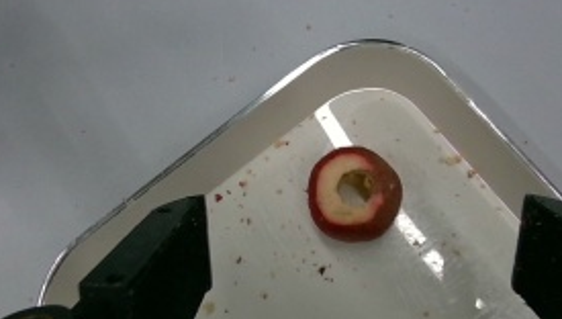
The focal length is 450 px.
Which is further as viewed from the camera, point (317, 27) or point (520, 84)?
point (317, 27)

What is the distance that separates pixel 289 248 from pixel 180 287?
0.07 m

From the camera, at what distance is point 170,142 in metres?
0.17

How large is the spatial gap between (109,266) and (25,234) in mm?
120

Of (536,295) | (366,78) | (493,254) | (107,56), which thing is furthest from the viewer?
(107,56)

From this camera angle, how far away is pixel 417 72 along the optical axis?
14.1 cm

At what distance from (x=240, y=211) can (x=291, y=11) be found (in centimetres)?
7.9

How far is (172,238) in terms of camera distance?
0.08m

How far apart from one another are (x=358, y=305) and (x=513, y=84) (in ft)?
0.30

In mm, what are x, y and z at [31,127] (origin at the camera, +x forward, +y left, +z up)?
(181, 95, 12)

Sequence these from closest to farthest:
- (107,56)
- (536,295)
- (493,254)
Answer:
(536,295), (493,254), (107,56)

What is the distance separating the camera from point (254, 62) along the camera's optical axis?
0.558 ft

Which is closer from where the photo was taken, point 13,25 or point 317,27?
point 317,27

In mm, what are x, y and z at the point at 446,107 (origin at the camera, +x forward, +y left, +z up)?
(139, -53, 17)

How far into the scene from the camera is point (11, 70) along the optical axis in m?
0.19

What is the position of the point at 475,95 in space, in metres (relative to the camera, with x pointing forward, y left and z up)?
(0.150, -0.067, 0.022)

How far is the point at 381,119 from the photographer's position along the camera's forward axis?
0.15m

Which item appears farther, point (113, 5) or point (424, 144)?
point (113, 5)

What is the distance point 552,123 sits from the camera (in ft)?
0.47

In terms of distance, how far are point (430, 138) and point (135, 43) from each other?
0.388ft

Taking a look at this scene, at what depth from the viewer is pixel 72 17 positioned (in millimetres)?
192

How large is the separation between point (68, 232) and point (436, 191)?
0.13 meters

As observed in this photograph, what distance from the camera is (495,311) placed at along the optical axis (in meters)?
0.13
